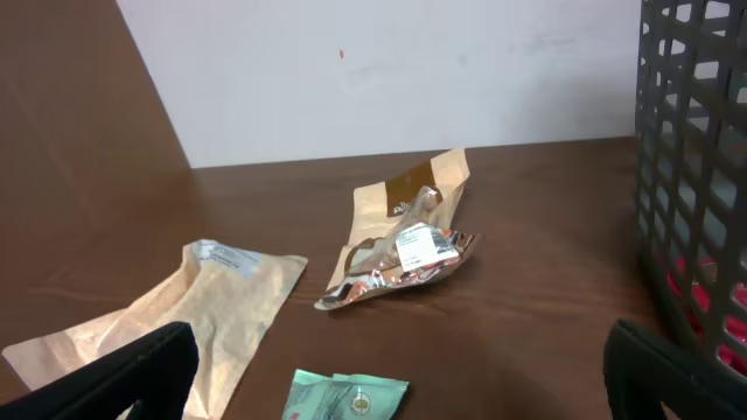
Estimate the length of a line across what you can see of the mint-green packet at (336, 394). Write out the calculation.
Actual size ≈ 7.5 cm
Opposite edges: (290, 394), (403, 394)
Size in pixels = 403 − 290 = 113 px
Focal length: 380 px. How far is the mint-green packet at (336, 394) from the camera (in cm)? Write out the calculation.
Distance = focal length × actual size ÷ size in pixels = 380 × 7.5 ÷ 113 = 25.2 cm
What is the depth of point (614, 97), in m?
0.53
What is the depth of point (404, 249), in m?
0.34
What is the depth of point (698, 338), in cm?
22.0
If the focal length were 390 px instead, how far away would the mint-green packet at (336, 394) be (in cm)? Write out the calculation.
Distance = focal length × actual size ÷ size in pixels = 390 × 7.5 ÷ 113 = 25.9 cm
